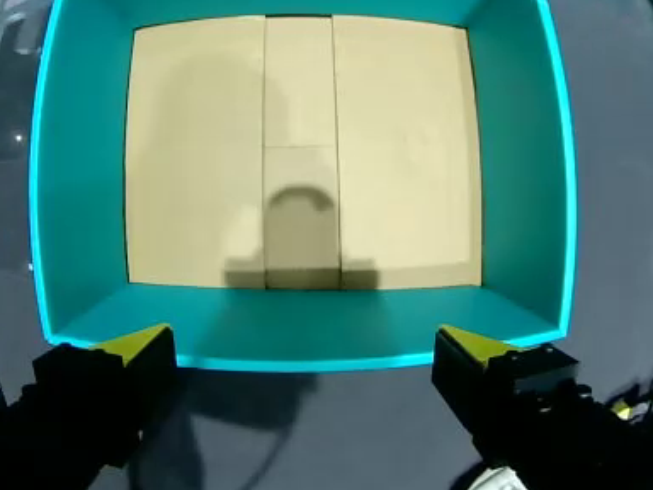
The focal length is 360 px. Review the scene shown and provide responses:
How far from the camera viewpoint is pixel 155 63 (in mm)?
299

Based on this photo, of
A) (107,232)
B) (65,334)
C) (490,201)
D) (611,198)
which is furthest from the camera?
(611,198)

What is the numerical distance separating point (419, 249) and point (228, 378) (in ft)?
0.763

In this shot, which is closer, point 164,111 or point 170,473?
point 164,111

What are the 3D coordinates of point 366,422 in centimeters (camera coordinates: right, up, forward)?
(4.4, -19.8, 36.3)

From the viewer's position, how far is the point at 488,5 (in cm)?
25.3

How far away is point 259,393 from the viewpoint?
35.2 centimetres

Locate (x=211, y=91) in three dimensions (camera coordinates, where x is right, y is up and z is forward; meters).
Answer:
(-0.109, 0.144, 0.307)

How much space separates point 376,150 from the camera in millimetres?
323

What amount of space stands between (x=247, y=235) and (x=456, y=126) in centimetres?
22.7

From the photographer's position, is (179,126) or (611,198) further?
(611,198)

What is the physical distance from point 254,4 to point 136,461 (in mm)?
550

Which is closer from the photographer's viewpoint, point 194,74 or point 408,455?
point 194,74

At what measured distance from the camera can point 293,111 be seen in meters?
0.314

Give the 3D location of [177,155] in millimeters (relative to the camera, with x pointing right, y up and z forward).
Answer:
(-142, 82, 314)

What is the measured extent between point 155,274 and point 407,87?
1.004 feet

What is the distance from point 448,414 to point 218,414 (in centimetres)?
25.6

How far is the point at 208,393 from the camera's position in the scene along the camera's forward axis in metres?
0.350

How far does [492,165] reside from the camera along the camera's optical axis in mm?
308

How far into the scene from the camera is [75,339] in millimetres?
196

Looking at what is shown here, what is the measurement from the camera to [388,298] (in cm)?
31.1

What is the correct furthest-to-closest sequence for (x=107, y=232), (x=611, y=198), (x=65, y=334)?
1. (x=611, y=198)
2. (x=107, y=232)
3. (x=65, y=334)

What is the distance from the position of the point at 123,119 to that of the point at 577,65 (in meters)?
0.525
